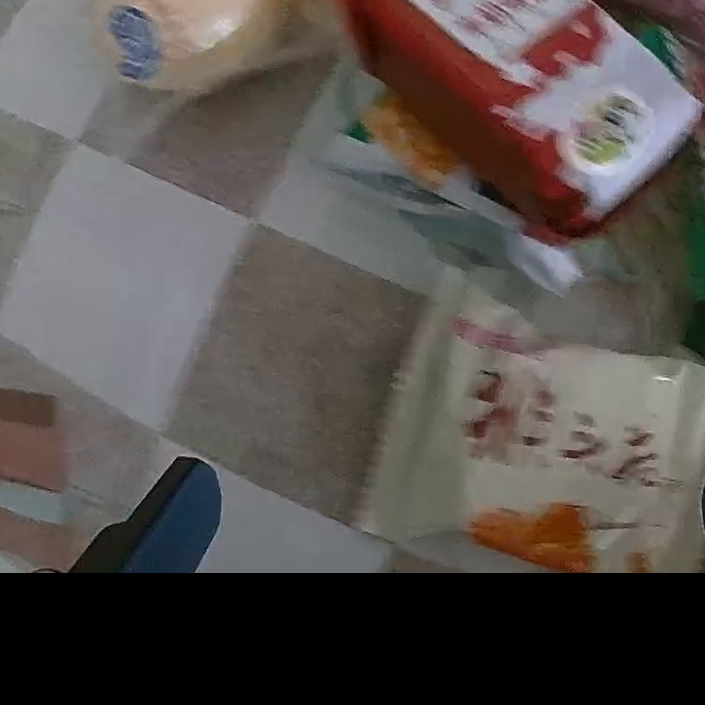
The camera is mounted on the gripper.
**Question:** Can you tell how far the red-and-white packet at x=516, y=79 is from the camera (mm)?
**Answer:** 94

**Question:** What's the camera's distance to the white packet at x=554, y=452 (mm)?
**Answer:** 112

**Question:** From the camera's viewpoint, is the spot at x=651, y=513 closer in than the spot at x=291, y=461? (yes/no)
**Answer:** yes

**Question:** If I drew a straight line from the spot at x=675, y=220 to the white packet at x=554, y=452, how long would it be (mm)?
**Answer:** 75

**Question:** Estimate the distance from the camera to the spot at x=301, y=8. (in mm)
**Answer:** 135

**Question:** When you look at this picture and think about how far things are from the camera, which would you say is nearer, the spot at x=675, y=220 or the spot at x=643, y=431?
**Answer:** spot at x=643, y=431

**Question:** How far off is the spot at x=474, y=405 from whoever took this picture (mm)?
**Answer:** 116

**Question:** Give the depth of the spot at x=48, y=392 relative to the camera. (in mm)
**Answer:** 144

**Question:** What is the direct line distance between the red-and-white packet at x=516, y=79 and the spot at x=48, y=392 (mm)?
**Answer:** 142

